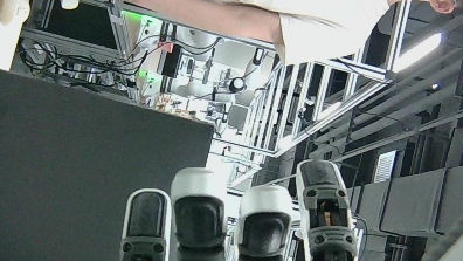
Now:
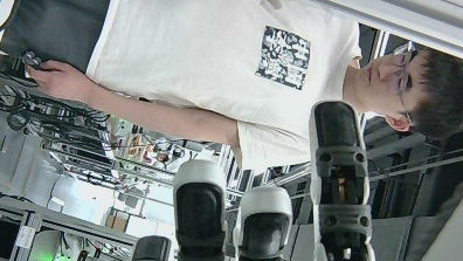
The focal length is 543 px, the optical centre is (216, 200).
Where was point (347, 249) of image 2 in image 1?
moved
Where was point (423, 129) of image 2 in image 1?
out of view
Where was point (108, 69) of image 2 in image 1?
out of view
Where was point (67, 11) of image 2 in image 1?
out of view
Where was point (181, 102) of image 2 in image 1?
out of view
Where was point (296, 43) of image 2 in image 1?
out of view
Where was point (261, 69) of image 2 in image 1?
out of view
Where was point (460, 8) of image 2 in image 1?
out of view
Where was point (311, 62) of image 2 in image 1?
out of view
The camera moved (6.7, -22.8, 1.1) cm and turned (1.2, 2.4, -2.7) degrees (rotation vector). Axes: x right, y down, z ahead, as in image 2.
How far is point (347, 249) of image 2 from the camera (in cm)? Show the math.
In image 1: it moved, so can't triangulate
Depth ≈ 18.5 cm
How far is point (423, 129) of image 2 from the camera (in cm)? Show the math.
In image 1: out of view, so can't triangulate
Depth ≈ 131.2 cm
